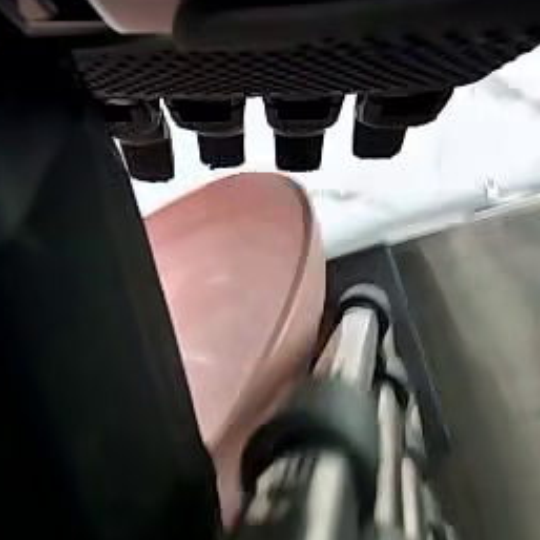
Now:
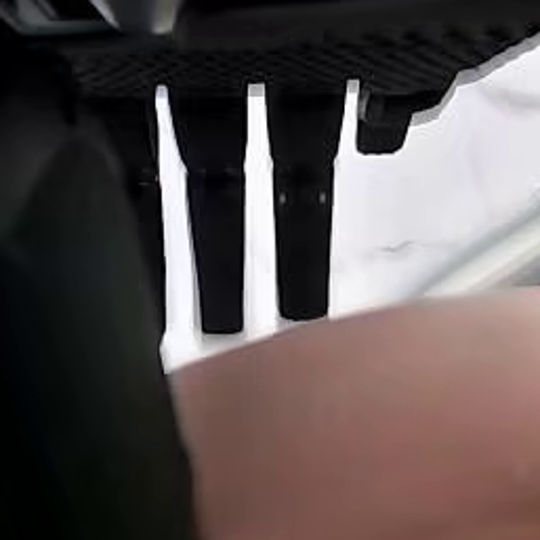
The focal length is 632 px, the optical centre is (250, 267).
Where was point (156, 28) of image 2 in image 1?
on the gripper
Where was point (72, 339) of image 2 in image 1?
on the gripper
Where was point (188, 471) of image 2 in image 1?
on the gripper
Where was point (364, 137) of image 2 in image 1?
on the gripper
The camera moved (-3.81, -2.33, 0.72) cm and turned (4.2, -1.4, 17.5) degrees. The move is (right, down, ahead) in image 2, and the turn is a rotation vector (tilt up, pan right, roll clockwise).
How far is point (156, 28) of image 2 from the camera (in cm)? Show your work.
In image 1: it moves with the camera, so can't triangulate
Depth ≈ 5.5 cm
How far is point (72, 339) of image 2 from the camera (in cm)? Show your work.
In image 1: it moves with the camera, so can't triangulate
Depth ≈ 5.6 cm
